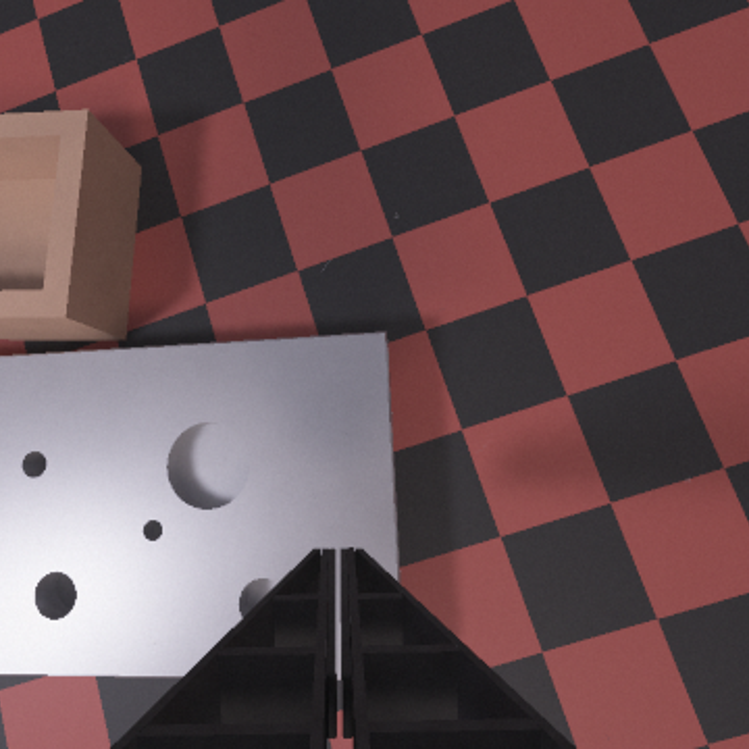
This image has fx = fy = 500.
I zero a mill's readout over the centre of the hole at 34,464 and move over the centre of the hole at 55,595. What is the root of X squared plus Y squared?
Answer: about 3.8 cm
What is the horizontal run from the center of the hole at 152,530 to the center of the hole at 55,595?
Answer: about 3.4 cm
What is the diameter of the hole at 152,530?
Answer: about 0.6 cm
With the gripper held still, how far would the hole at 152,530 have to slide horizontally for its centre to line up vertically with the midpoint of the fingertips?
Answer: about 5.7 cm
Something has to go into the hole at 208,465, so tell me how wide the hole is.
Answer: about 2.5 cm
